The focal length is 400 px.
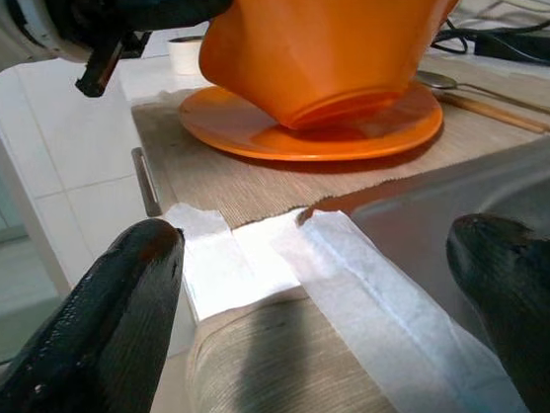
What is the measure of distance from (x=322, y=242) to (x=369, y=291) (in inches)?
1.49

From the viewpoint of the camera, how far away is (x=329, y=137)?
0.285 metres

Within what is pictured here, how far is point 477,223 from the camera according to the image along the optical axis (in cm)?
8.7

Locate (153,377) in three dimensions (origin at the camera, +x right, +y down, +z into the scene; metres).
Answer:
(-0.024, 0.033, 0.078)

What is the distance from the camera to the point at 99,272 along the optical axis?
0.072 m

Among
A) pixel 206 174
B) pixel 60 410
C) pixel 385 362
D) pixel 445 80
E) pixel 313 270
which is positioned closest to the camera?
pixel 60 410

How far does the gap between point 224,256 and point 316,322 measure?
60mm

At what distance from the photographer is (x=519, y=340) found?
0.075m

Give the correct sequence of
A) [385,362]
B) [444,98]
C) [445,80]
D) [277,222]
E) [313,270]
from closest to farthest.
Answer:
[385,362]
[313,270]
[277,222]
[444,98]
[445,80]

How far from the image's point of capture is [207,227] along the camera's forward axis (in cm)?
20.3

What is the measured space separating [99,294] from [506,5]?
700 millimetres

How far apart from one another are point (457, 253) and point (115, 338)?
77 mm

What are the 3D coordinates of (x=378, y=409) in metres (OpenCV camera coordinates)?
(0.028, 0.055, 0.107)

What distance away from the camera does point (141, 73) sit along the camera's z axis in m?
0.638

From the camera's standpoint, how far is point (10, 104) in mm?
759

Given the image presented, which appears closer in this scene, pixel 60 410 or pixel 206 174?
pixel 60 410

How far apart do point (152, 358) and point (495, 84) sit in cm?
45.8

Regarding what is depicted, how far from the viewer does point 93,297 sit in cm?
6.5

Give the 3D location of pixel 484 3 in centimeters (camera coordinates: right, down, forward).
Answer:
(32.9, -31.9, 60.2)

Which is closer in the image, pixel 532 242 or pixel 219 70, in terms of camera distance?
pixel 532 242

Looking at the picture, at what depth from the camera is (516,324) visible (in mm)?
75

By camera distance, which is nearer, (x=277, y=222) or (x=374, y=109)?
(x=277, y=222)

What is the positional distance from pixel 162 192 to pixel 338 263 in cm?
13.4
